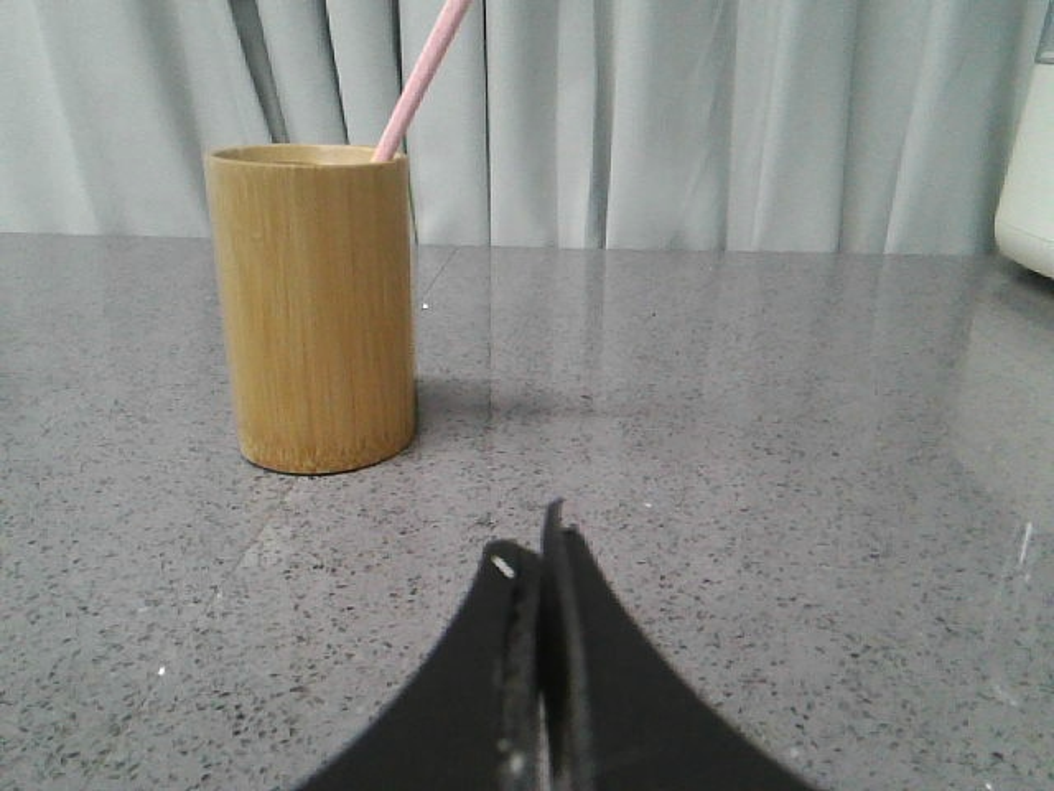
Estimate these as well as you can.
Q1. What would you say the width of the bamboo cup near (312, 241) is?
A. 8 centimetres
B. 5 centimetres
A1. A.

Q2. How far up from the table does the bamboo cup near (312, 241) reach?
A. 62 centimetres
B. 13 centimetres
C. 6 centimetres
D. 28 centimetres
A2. B.

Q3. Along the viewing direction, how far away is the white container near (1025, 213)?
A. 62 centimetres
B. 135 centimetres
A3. A.

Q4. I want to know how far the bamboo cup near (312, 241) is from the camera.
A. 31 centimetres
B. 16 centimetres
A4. A.

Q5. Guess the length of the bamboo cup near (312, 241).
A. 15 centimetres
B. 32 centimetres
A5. A.

